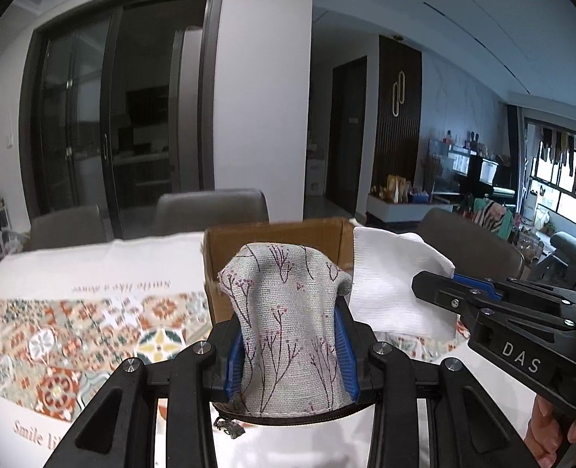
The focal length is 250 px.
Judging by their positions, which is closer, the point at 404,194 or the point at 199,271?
the point at 199,271

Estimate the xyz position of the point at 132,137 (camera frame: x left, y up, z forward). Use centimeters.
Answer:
(228.6, 143.1, 287.5)

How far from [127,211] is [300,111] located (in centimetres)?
273.9

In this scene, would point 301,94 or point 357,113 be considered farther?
point 357,113

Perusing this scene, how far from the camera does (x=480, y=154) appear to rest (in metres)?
2.823

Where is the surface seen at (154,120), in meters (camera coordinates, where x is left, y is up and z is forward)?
(1.907, 1.635, 2.865)

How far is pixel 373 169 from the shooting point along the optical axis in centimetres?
256.0

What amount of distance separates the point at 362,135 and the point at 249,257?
2997mm

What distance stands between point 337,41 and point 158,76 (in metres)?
2.452

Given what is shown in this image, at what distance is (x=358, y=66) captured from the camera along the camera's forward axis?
2470 mm

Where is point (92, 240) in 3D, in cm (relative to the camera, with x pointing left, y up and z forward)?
(65.1, -1.6, 62.5)

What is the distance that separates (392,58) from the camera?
2049mm

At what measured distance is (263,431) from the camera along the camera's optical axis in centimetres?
21.2

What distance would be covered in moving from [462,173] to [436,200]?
3.114 feet

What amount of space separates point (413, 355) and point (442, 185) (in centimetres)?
328.4

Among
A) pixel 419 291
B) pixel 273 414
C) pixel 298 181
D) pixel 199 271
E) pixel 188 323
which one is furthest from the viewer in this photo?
pixel 298 181

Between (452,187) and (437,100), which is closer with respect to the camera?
(437,100)

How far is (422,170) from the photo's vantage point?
8.887ft

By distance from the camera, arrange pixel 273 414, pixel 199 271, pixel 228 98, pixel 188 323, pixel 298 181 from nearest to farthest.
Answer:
pixel 273 414 < pixel 188 323 < pixel 199 271 < pixel 228 98 < pixel 298 181

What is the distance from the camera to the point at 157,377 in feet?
0.221

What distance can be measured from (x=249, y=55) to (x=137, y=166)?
246.0 cm

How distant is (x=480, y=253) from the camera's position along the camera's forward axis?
0.462m

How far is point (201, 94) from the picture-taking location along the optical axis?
4.026ft
